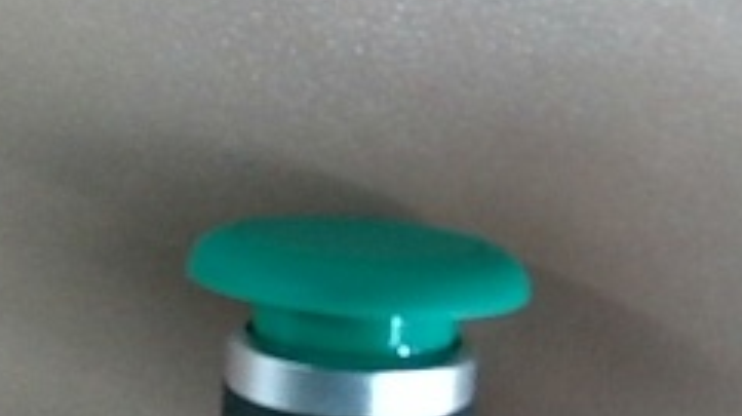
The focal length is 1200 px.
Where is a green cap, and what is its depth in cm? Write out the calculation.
Pixel: (352, 294)
Edges: (213, 292), (528, 292)
Size in pixels = 528 - 213 = 315 px
Real size ≈ 3.4 cm
Distance from the camera = focal length · real size / size in pixels = 1200 · 3.4 / 315 = 13.0 cm
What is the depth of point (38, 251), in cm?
15.8
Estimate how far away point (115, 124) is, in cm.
15.4
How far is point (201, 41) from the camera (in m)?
0.152
